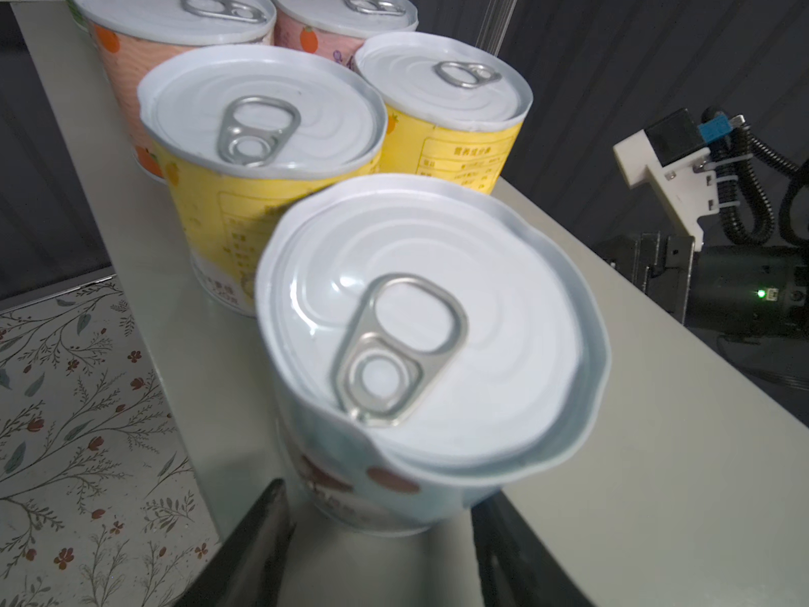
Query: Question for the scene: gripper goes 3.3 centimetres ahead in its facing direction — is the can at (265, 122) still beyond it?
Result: yes
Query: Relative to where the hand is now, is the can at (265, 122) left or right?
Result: left
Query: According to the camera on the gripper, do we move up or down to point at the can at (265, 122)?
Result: up
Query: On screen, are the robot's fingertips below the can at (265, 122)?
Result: yes
